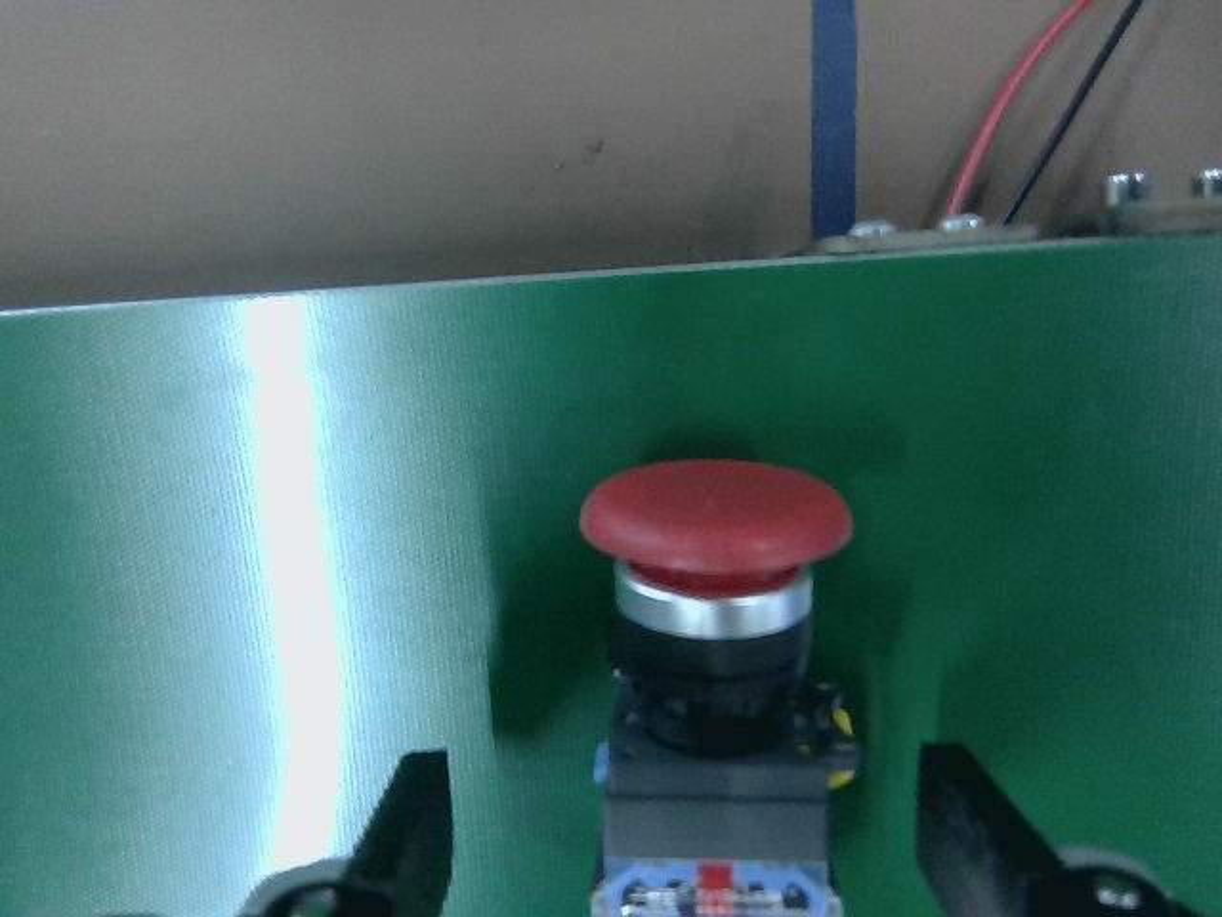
(1) Camera-to-red-capped button located at (701, 526) range (millimetres)?
Solution: I'd say 129 mm.
